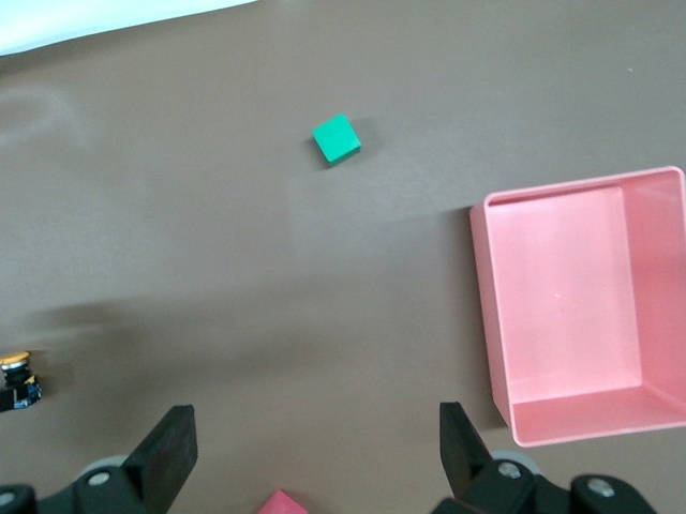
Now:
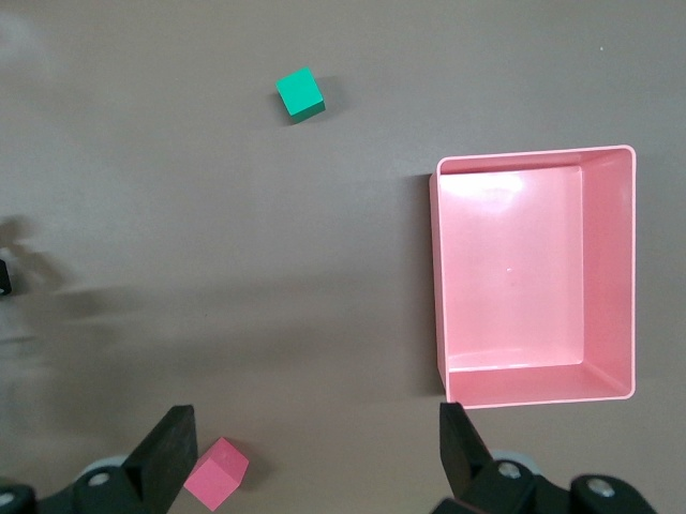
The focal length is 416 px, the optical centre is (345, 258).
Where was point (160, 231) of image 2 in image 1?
[203, 285]
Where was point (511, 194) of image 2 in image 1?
[555, 220]
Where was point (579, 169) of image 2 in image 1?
[619, 190]
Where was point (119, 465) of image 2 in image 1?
on the gripper
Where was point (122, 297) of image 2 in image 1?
[169, 354]
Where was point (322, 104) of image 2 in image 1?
[358, 148]
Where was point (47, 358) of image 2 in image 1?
[96, 422]
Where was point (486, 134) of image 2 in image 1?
[523, 162]
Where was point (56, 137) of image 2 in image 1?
[94, 200]
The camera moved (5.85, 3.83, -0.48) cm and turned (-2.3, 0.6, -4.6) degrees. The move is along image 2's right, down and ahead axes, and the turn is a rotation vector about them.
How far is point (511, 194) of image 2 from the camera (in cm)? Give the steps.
Same point in image 1: (555, 220)
Lens distortion: small
With the camera's turn undone = (555, 220) rotated by (2.3, -0.6, 4.6) degrees = (553, 220)
Disparity in x = 553 - 511 = 42 px
Pixels from centre = 553 - 345 = 208 px
Depth = (focal length * move right - pixels from centre * move ahead) / disparity = (416 * 5.85 - 208 * (-0.48)) / 42 = (2433.6 - (-99.84)) / 42 = 2533.44 / 42 = 60.3 cm
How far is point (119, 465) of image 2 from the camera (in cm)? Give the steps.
Same point in image 1: it moves with the camera, so can't triangulate
Estimated depth ~ 11.3 cm
